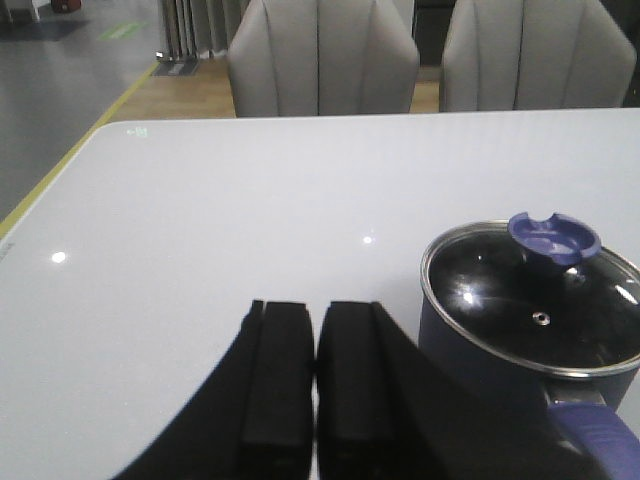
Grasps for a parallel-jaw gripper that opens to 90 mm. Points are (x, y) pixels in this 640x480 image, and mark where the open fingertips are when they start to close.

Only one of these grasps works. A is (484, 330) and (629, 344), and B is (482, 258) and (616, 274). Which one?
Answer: B

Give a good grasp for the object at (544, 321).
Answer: [[486, 252], [608, 289]]

